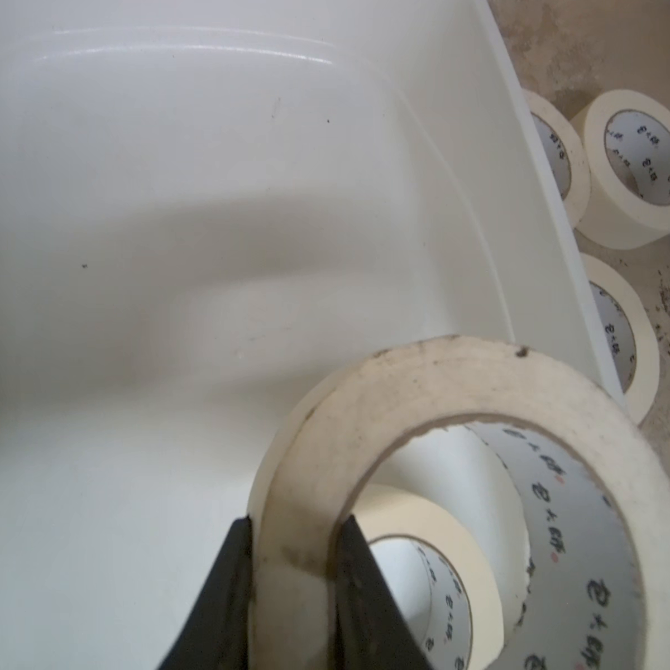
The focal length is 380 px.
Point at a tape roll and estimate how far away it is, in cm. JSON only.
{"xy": [649, 182], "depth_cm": 33.0}
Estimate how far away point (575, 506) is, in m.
0.103
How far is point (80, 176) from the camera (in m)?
0.238
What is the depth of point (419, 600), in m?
0.222
